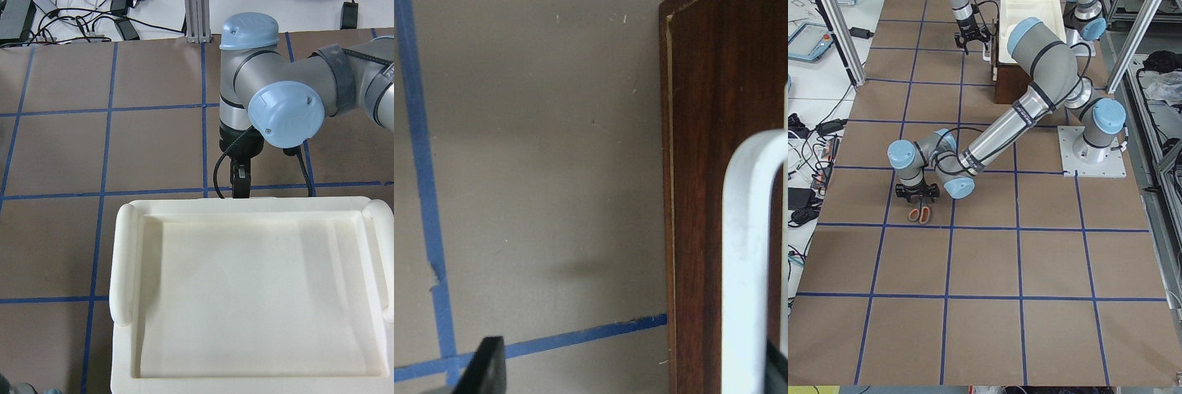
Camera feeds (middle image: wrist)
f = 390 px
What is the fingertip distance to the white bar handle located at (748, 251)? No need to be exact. Roughly 3 in.
